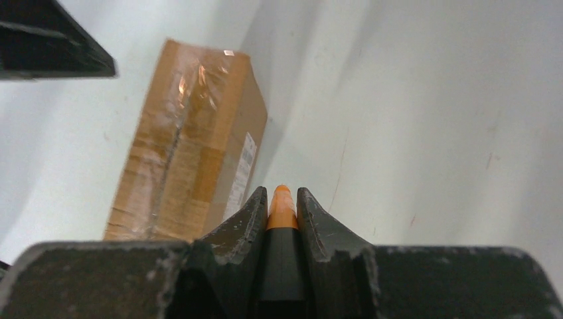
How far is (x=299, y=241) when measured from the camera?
0.10 m

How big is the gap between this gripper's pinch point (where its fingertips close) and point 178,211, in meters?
0.11

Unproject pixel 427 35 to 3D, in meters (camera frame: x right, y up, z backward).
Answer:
(0.217, 0.188, -0.428)

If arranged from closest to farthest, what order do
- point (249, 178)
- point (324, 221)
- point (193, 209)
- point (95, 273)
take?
point (95, 273) → point (324, 221) → point (193, 209) → point (249, 178)

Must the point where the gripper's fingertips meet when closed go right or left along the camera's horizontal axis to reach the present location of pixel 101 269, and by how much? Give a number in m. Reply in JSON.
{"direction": "left", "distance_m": 0.021}

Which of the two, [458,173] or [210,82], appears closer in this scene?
[210,82]

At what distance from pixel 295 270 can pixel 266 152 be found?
0.32 m

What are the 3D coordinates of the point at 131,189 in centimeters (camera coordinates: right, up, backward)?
(-12.0, -2.3, -22.4)

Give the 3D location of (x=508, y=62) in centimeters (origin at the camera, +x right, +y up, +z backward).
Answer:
(33.8, 14.7, -42.5)

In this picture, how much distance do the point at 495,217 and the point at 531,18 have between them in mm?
312

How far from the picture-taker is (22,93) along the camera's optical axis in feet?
1.34

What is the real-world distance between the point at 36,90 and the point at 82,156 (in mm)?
122

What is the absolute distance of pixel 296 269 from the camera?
0.277ft

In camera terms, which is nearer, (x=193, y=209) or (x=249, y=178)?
(x=193, y=209)

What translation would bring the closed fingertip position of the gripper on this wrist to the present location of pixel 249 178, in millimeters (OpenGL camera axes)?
(-44, -6, -221)

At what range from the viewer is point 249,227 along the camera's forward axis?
0.302ft

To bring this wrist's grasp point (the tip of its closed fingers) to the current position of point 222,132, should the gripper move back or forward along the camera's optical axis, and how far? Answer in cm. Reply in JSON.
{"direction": "forward", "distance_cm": 8.0}

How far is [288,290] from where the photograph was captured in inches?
3.03

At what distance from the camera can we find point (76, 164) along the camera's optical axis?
1.297 feet

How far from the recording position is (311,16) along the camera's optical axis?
0.43 metres

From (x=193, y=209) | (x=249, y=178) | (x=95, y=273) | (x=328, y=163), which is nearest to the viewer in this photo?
(x=95, y=273)

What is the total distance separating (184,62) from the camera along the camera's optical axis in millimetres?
241

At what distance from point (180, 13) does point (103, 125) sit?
0.656 feet

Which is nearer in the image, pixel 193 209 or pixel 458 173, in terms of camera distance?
pixel 193 209

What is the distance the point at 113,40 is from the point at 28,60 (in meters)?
0.32

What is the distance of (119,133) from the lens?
1.318 feet

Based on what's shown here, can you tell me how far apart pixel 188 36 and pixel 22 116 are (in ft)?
0.85
